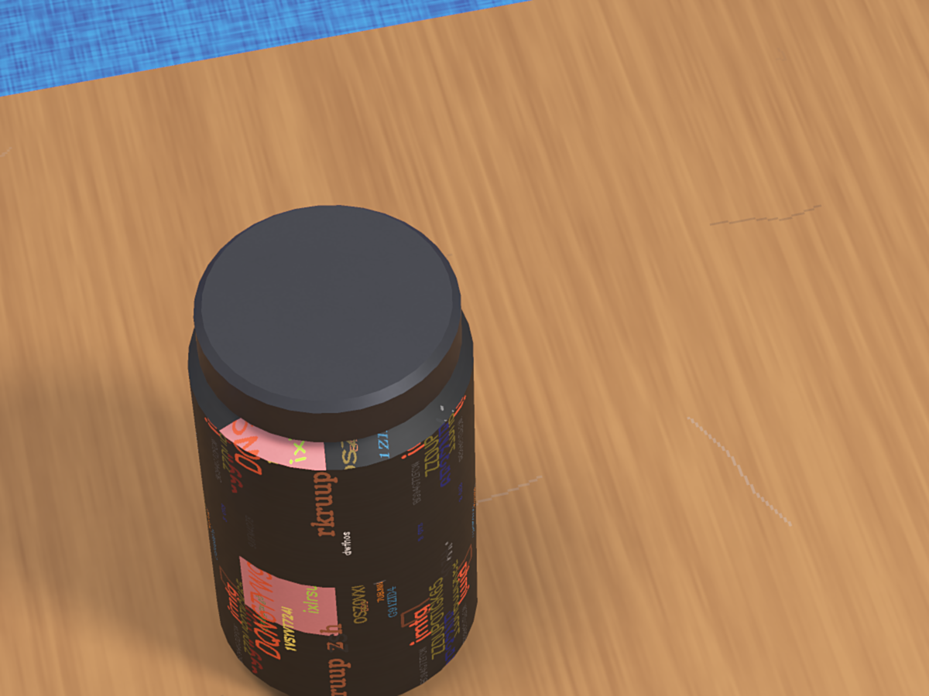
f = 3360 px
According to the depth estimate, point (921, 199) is 37.6 in from the camera.
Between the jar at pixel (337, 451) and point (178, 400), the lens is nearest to the jar at pixel (337, 451).
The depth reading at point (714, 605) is 34.2 in.
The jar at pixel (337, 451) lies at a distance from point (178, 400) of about 6.1 in.
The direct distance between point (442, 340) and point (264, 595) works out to 3.6 in.
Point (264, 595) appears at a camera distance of 32.1 in.
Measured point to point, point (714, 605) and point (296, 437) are 6.1 in apart.
